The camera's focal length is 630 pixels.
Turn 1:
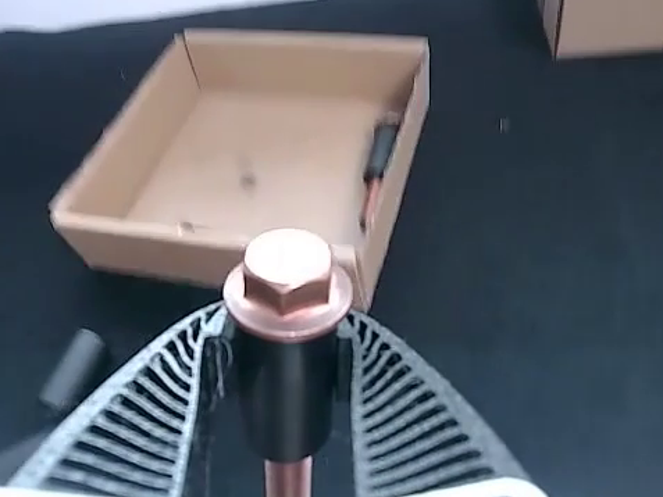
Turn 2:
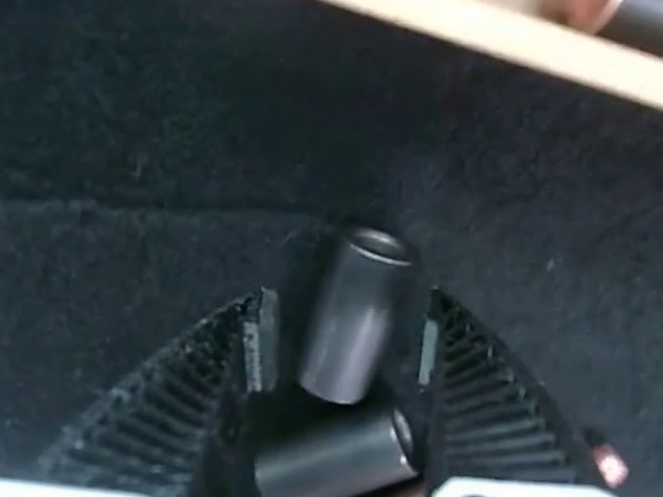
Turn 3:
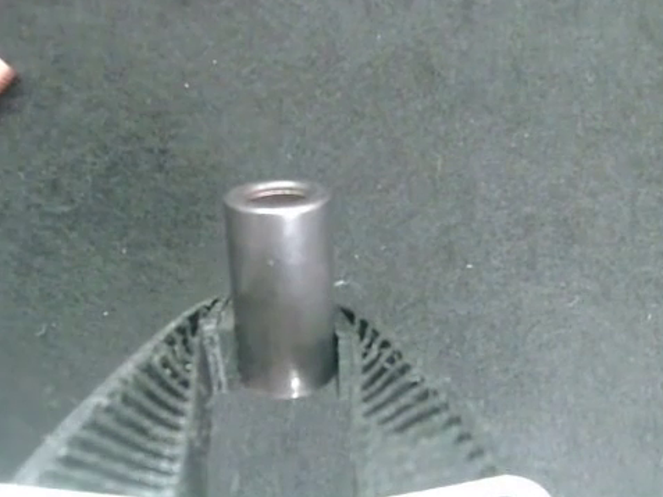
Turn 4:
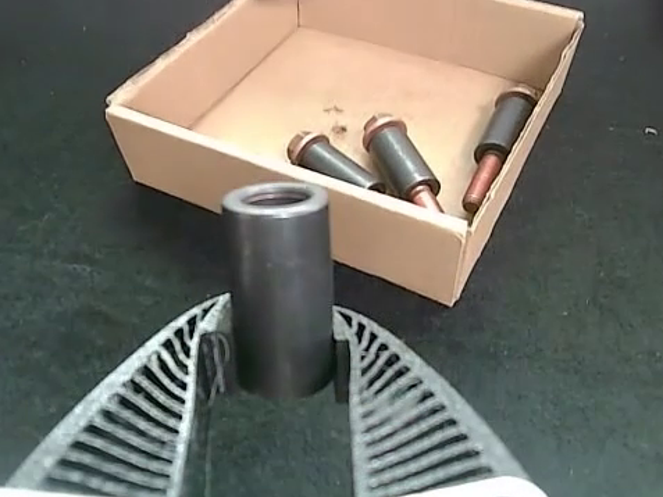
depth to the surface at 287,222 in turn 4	11 centimeters
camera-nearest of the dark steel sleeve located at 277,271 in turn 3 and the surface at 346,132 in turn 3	The dark steel sleeve located at 277,271 in turn 3
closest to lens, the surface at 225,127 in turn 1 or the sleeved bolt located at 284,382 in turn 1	The sleeved bolt located at 284,382 in turn 1
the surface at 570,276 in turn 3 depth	19 centimeters
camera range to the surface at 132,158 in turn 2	15 centimeters
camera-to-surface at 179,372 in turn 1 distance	11 centimeters
